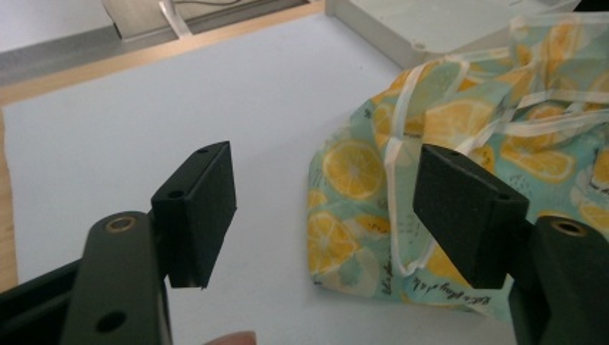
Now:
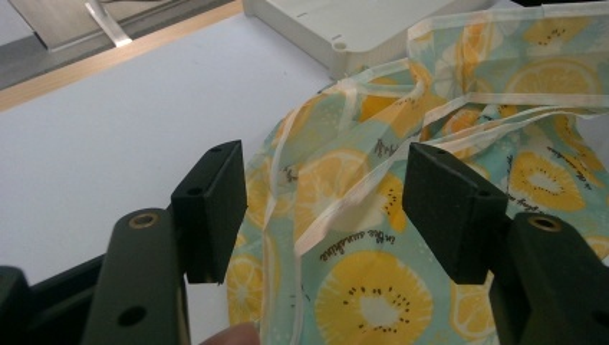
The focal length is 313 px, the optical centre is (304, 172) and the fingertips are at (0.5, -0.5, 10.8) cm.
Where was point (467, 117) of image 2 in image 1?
[551, 112]
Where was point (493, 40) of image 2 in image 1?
[579, 41]
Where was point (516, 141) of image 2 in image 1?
[602, 138]
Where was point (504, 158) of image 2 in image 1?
[591, 150]
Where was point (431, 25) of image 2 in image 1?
[525, 21]
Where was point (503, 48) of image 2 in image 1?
[590, 48]
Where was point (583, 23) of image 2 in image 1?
out of view
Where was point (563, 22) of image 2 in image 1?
out of view
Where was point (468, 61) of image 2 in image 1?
[554, 58]
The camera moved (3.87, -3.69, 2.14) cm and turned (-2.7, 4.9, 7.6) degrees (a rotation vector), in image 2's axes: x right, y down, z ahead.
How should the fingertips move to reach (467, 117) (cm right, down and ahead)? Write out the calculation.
In image 1: (551, 112)
Lens distortion: small
Corrected for the turn = (551, 112) rotated by (2.7, -4.9, -7.6) degrees = (503, 72)
Parallax in y = 72 - 117 = -45 px
Pixels from centre = 72 - 172 = -100 px
Depth = (focal length * move down - pixels from centre * move ahead) / parallax = (313 * (-3.69) - (-100) * 2.14) / (-45) = (-1154.97 - (-214)) / (-45) = -940.97 / (-45) = 20.9 cm
Right of the camera = (x - centre x) * depth / focal length = (467 - 304) * 20.9 / 313 = 10.9 cm
Down from the camera = (y - centre y) * depth / focal length = (117 - 172) * 20.9 / 313 = -3.7 cm
From the fingertips = (right, down, depth) - fingertips = (10.9, -3.7, 20.9) - (0.5, -0.5, 10.8) = (10.4, -3.2, 10.1) cm
Between the fingers? no
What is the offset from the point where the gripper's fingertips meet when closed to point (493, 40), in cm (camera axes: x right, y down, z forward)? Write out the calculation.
In image 1: (579, 41)
Lens distortion: small
Corrected for the turn = (579, 41) rotated by (2.7, -4.9, -7.6) degrees = (521, 0)
Parallax in y = 0 - 40 = -40 px
Pixels from centre = 0 - 172 = -172 px
Depth = (focal length * move down - pixels from centre * move ahead) / parallax = (313 * (-3.69) - (-172) * 2.14) / (-40) = (-1154.97 - (-368.08)) / (-40) = -786.89 / (-40) = 19.7 cm
Right of the camera ~ 12.1 cm
Down from the camera ~ -8.3 cm
From the fingertips = (right, down, depth) - fingertips = (12.1, -8.3, 19.7) - (0.5, -0.5, 10.8) = (11.6, -7.8, 8.9) cm
Between the fingers? no
